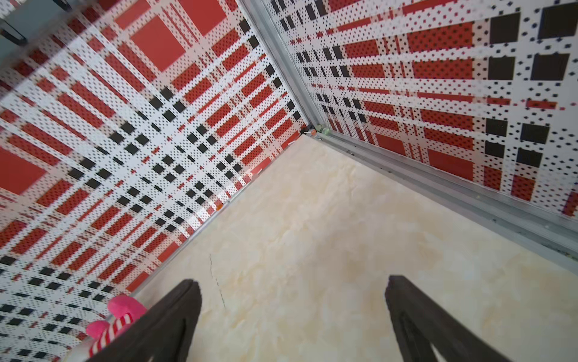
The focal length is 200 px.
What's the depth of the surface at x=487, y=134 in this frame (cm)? roughly 24.9 cm
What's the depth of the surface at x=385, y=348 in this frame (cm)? roughly 21.4 cm
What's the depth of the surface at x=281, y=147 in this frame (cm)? roughly 63.9 cm
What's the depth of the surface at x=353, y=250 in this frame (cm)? roughly 29.9 cm
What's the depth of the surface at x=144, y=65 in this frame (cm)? roughly 42.7 cm
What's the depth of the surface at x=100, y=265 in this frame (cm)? roughly 53.7 cm
